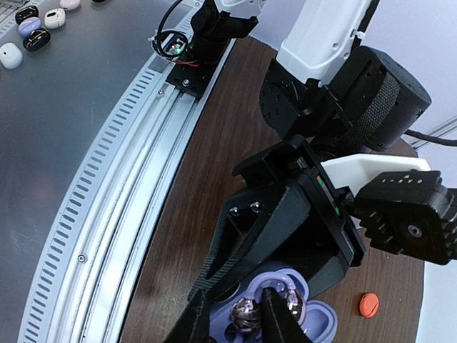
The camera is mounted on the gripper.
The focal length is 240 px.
Which of the earbud located at (246,314) or the slotted metal rail located at (107,179) would a ball rolled straight from the camera at constant speed take longer to hit, if aimed at each in turn?
The slotted metal rail.
From the camera's angle, does the slotted metal rail located at (107,179) head right if it's pushed at the earbud located at (246,314)?
Yes.
Using top-left origin pixel coordinates, which of the earbud located at (246,314) or the slotted metal rail located at (107,179) has the minimum vertical coordinate?
The slotted metal rail.
To spot the slotted metal rail located at (107,179) near the end of an edge-to-edge sweep of the photo, should the sweep begin at the left or right edge?
Right.
If this scene were split into depth-ordered layers for compositing, would the layer for the slotted metal rail located at (107,179) sit below the layer for the earbud located at (246,314)?
Yes.
